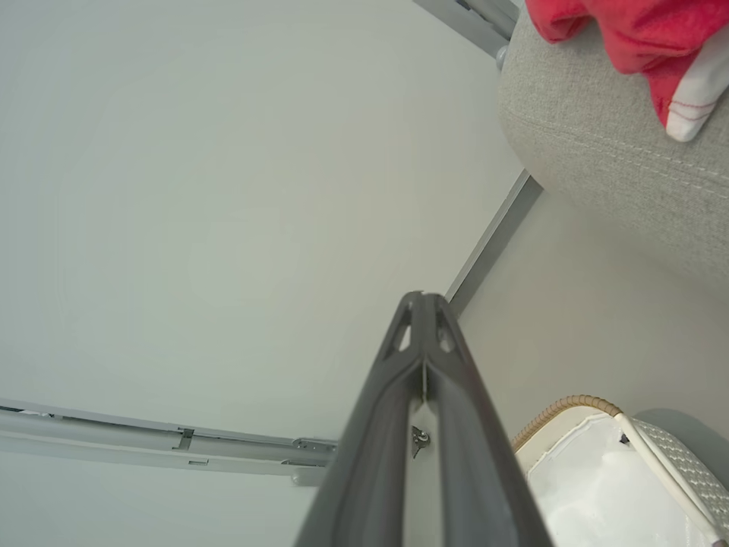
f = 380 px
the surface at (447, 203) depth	68.8 centimeters.
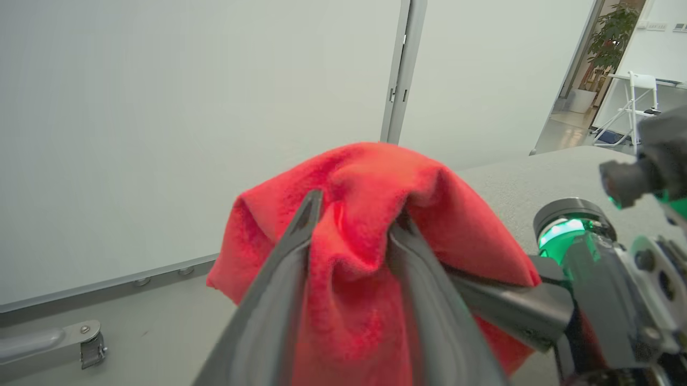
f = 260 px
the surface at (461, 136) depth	97.4 centimeters.
